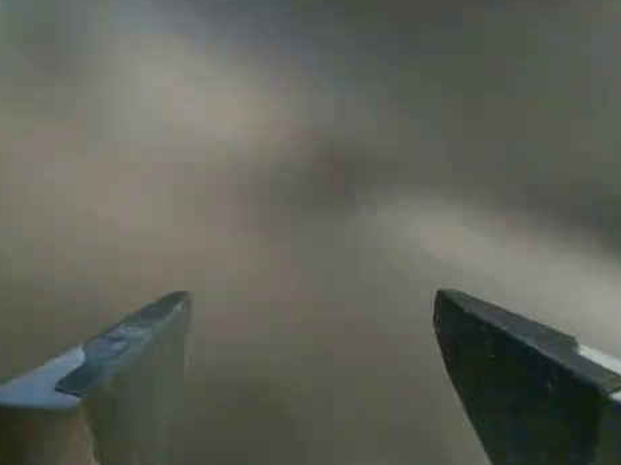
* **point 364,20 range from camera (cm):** 25.1
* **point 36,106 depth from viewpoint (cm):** 25.7
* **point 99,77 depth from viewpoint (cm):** 25.4
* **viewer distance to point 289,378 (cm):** 29.7
